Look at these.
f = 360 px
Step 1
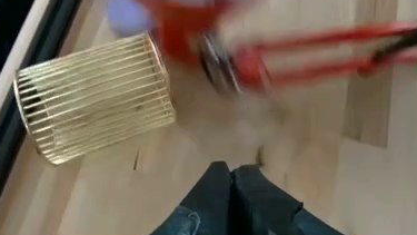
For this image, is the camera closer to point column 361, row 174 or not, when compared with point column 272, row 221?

No

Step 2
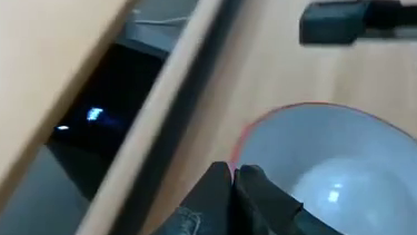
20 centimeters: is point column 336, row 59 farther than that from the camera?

Yes

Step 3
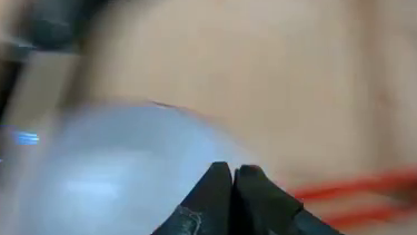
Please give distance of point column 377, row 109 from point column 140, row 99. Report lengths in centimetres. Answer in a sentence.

The real-world distance between point column 377, row 109 and point column 140, row 99 is approximately 22 centimeters.

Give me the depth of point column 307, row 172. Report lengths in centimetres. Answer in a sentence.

From where the picture was taken, point column 307, row 172 is about 31 centimeters away.

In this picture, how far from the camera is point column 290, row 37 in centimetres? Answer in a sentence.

The camera sees point column 290, row 37 at a depth of 37 centimeters.

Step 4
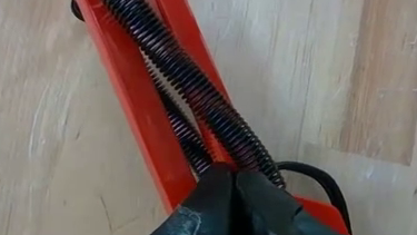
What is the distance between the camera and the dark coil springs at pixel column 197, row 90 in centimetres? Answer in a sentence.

From the viewpoint of this photo, the dark coil springs at pixel column 197, row 90 are 9 centimeters away.

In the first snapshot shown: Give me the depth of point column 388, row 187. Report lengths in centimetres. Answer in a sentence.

From where the picture was taken, point column 388, row 187 is about 32 centimeters away.

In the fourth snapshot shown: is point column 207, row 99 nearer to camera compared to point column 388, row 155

Yes

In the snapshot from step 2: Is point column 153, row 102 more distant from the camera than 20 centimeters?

Yes

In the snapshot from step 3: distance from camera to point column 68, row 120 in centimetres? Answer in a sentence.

As far as I can tell, point column 68, row 120 is 31 centimeters from the camera.

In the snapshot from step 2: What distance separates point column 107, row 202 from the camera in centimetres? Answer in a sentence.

The camera sees point column 107, row 202 at a depth of 27 centimeters.

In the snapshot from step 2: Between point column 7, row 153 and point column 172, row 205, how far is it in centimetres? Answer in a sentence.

From point column 172, row 205 to point column 7, row 153 it is 15 centimeters.

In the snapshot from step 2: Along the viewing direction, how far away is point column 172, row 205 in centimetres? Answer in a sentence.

Relative to the camera, point column 172, row 205 sits at a depth of 28 centimeters.

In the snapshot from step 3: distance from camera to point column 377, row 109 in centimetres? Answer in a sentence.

The z-distance from the camera to point column 377, row 109 is 34 centimeters.

